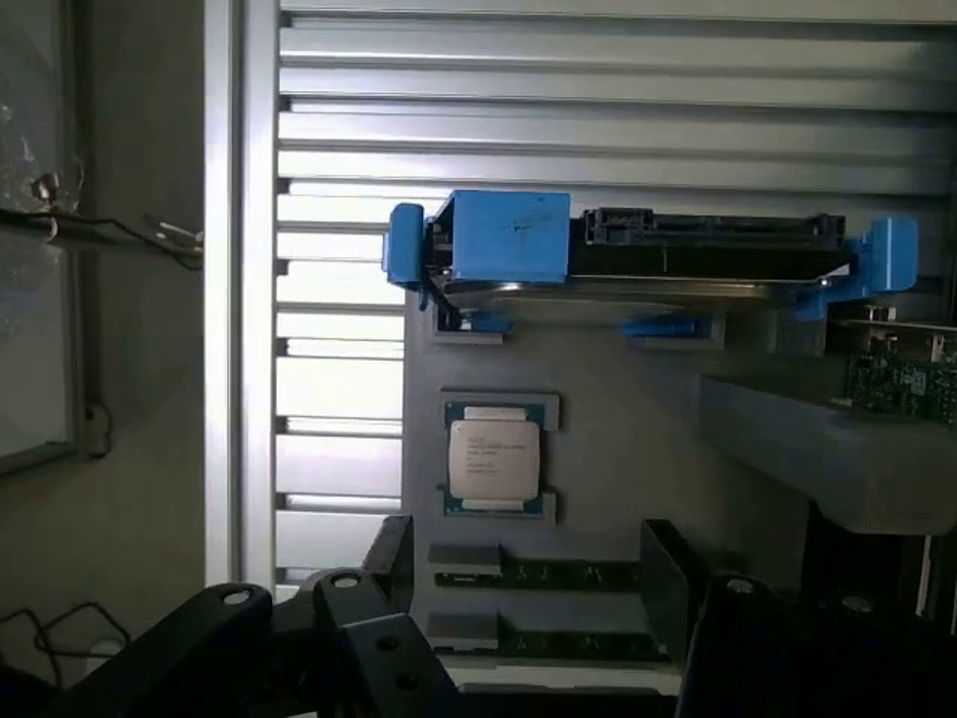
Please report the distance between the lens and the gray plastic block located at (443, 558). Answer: Judging by eye, the gray plastic block located at (443, 558) is 28 centimetres from the camera.
